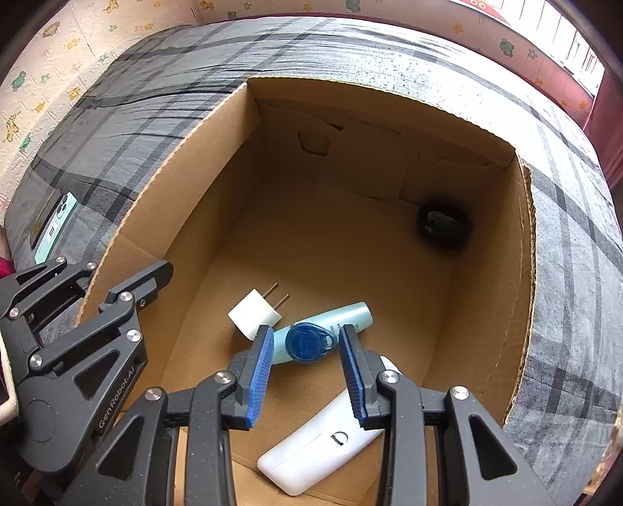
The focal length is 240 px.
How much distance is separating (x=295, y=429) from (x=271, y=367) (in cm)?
5.5

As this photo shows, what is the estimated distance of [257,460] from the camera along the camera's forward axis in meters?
0.14

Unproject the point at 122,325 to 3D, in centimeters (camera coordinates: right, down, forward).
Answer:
(-9.0, 2.7, 8.9)

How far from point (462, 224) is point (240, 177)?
0.20 m

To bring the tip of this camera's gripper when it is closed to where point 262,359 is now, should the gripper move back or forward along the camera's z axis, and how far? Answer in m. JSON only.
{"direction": "back", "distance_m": 0.038}

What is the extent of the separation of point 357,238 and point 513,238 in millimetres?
130

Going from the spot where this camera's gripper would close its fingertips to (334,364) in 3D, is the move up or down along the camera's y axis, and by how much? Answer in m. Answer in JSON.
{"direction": "down", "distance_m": 0.036}

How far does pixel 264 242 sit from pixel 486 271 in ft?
0.59

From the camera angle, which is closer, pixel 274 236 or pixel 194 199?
pixel 194 199

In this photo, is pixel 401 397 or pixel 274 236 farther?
pixel 274 236

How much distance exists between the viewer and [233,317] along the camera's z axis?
0.550 feet

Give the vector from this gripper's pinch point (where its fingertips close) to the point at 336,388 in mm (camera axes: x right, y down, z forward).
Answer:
(21, 54, 38)

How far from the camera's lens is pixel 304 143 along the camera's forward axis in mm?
194

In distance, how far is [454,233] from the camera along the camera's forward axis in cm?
17.4

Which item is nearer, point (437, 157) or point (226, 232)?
point (437, 157)

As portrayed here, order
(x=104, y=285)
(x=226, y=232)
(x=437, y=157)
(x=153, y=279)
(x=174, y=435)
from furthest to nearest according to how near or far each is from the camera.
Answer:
(x=226, y=232) > (x=437, y=157) > (x=153, y=279) > (x=104, y=285) > (x=174, y=435)

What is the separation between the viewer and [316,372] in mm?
173

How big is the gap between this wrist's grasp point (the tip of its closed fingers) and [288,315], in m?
0.06

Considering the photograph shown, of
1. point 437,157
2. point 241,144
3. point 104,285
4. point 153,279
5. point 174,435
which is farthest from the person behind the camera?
point 241,144

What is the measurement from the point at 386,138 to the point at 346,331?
0.14 meters

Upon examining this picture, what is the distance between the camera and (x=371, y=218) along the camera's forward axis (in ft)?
0.69

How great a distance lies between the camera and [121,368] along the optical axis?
0.07m

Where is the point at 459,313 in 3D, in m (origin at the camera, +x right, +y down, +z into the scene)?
(0.112, 0.032, 0.150)

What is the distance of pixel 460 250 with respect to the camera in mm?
183

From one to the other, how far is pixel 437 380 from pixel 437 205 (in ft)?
0.47

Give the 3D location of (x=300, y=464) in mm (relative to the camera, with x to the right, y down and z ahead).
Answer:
(-5, 139, 129)

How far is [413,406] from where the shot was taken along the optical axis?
6.0 cm
